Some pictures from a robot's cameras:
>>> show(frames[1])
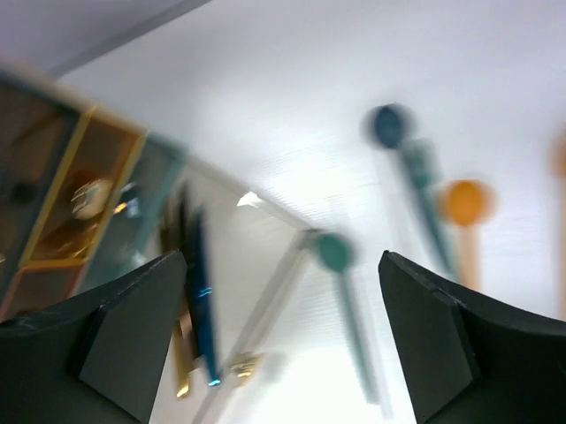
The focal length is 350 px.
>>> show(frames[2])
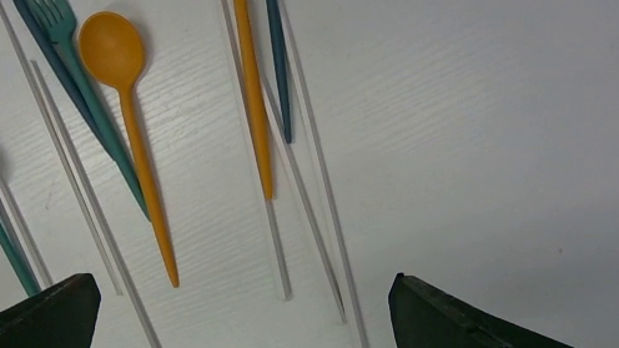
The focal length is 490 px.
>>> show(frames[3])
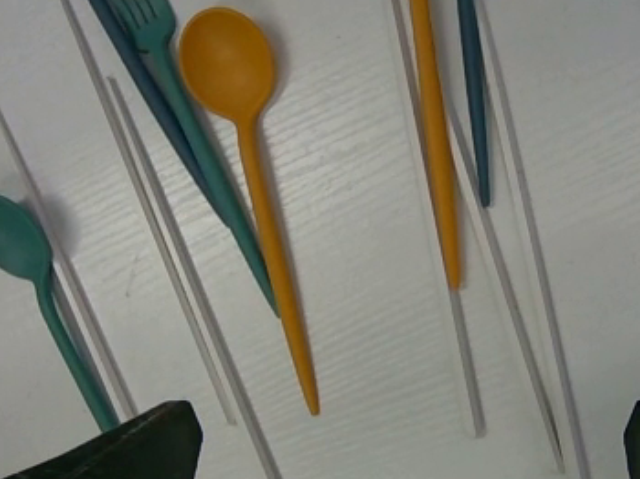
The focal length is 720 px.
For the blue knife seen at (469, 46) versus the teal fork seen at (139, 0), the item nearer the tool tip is the blue knife.
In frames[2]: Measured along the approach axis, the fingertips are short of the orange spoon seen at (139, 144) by 156 mm.
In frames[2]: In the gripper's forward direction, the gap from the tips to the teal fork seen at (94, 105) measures 177 mm.
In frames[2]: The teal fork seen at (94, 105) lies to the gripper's left.
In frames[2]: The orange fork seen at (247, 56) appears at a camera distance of 286 mm.
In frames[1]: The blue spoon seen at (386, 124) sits 269 mm from the gripper's fingertips.
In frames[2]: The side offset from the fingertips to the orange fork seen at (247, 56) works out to 3 mm right.
